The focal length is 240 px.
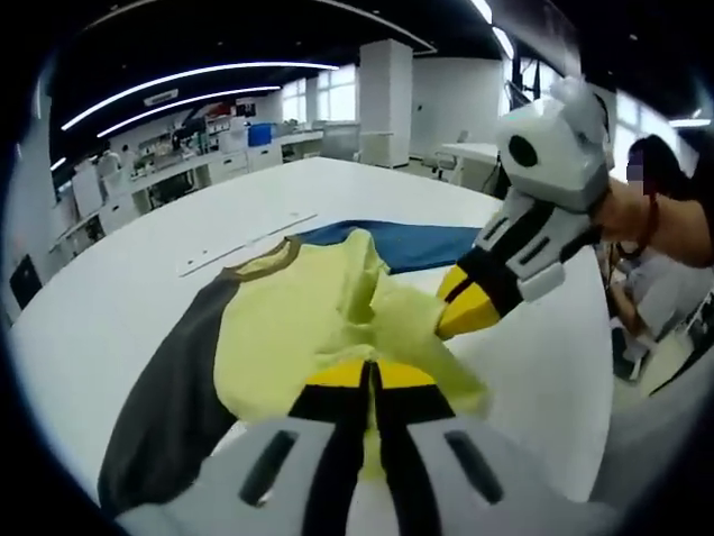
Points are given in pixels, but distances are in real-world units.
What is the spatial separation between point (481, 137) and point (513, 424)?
4.964 m

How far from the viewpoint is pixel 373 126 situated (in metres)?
3.976

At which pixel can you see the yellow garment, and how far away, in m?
(301,324), 0.242 m

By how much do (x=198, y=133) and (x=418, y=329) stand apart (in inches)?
238.38

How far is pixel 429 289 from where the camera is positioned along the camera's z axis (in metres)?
0.288

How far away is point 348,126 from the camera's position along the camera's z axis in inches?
94.12

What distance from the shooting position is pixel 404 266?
31.9 centimetres

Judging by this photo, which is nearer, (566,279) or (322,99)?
(566,279)

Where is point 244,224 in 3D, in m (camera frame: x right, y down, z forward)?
(-0.242, -0.092, 0.460)

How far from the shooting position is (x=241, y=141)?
6.393 ft

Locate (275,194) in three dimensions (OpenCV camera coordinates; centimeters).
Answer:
(-22.8, -20.2, 61.1)

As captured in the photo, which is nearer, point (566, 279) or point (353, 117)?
point (566, 279)

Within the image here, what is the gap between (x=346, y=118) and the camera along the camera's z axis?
4.796 m

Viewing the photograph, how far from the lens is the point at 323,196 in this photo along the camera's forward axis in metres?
0.579

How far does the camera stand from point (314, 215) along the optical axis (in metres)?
0.481

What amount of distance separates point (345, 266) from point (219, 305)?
0.175 m

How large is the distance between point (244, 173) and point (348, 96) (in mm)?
4109

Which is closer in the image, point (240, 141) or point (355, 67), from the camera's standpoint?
point (240, 141)
